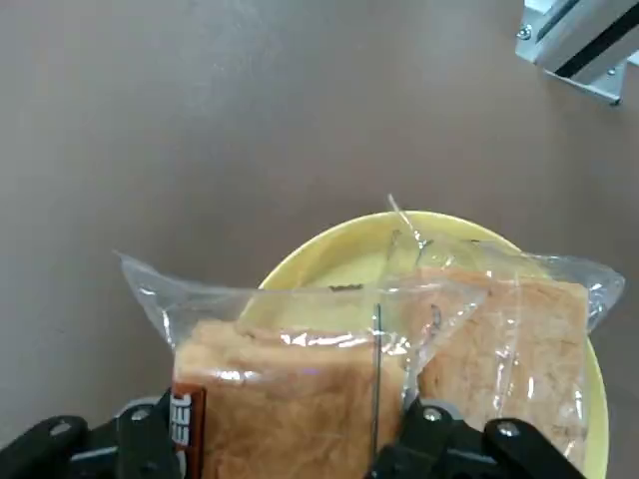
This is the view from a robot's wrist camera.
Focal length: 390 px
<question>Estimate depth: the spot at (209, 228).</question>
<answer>0.20m</answer>
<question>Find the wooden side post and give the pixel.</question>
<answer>No wooden side post in this image</answer>
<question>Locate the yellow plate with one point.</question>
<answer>(330, 269)</answer>
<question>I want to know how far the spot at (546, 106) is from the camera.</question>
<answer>0.24m</answer>
